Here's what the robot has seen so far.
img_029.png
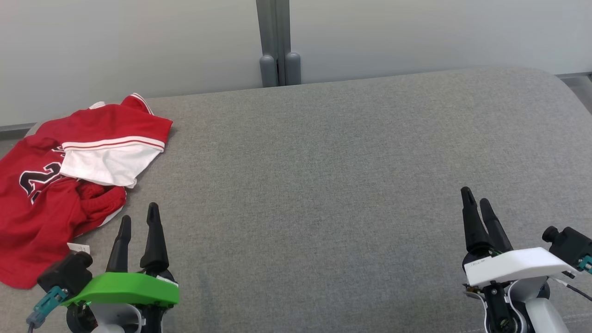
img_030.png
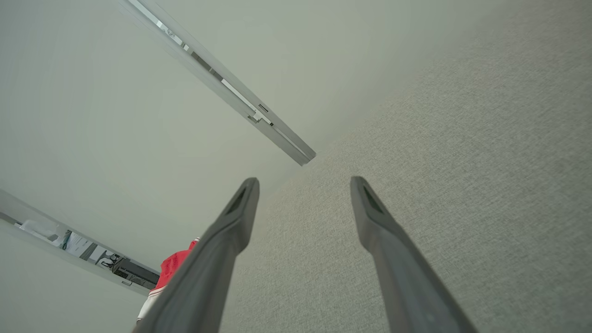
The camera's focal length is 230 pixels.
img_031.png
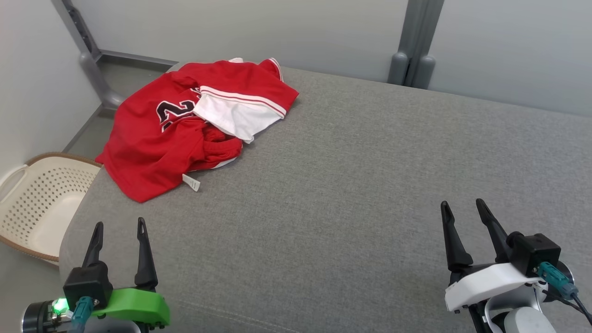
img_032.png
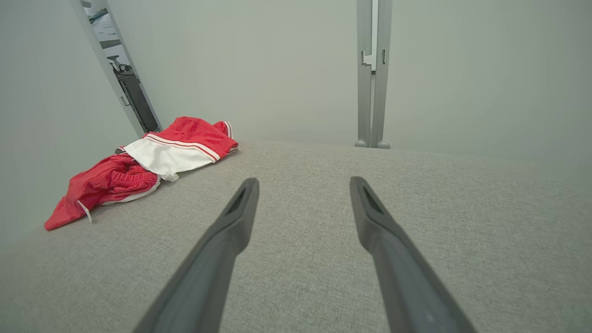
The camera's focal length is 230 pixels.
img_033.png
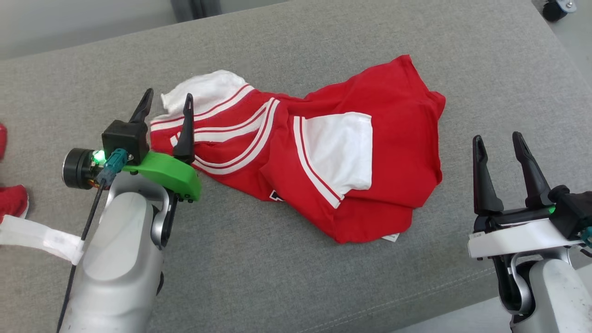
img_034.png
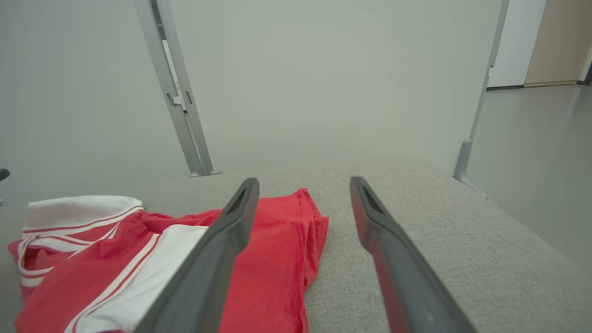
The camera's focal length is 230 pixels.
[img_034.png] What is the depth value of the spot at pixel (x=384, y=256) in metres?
0.072
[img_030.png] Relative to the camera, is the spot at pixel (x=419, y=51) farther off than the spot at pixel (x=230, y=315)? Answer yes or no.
yes
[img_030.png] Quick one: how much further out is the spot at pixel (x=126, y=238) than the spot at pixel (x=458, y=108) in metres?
0.757
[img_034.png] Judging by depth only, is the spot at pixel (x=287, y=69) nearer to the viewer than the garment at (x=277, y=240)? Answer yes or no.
no
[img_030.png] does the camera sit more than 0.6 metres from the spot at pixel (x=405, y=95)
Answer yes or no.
no
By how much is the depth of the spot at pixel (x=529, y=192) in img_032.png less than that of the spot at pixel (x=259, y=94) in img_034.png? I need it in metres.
0.412
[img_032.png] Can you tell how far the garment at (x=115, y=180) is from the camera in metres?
0.365
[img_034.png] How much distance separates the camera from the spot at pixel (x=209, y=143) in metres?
0.733
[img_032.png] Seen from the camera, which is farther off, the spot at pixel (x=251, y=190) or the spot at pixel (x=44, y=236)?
spot at pixel (x=44, y=236)
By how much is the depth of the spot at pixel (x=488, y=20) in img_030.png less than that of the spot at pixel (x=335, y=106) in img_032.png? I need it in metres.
0.363
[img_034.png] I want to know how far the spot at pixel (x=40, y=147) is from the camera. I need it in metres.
0.663
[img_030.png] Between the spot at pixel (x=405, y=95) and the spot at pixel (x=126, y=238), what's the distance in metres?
1.242
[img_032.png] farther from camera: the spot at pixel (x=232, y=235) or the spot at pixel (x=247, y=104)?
spot at pixel (x=247, y=104)
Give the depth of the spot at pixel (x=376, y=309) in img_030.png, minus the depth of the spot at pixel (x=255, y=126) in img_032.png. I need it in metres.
-0.685
